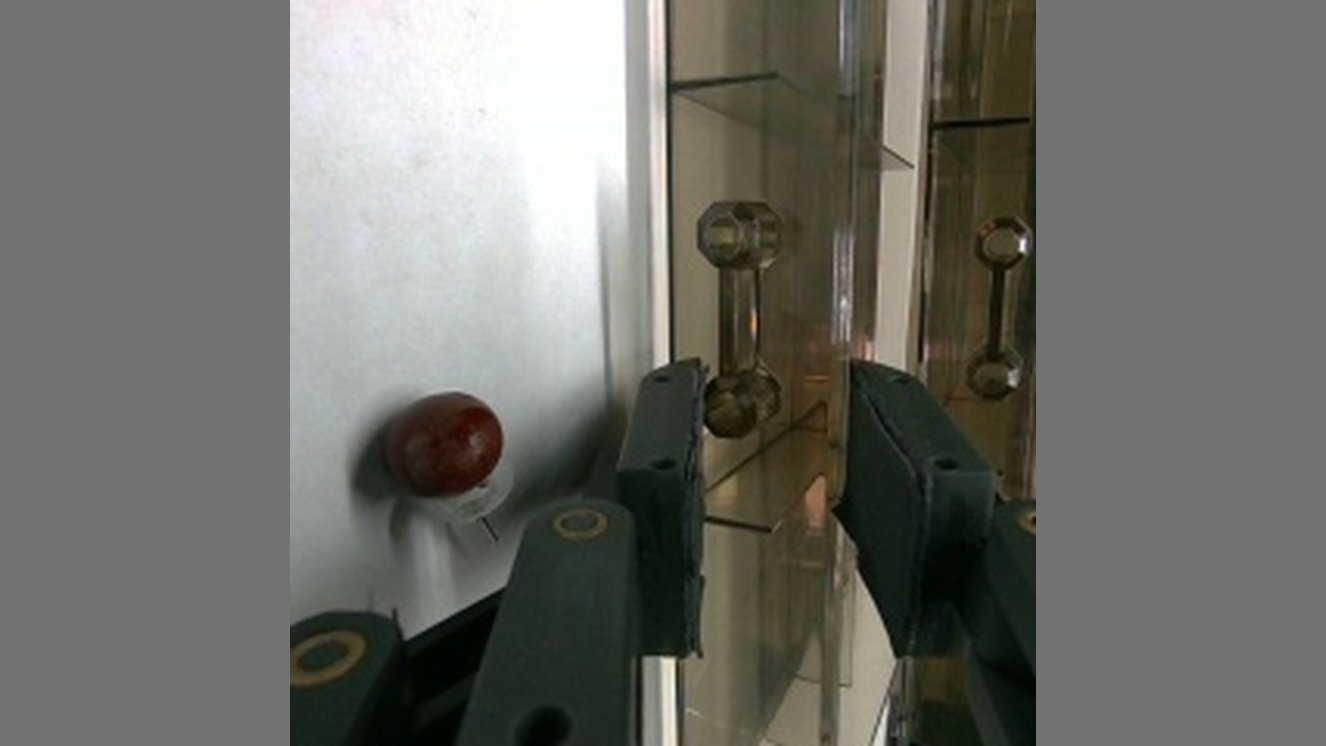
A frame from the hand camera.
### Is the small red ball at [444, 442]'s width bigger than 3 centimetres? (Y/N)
N

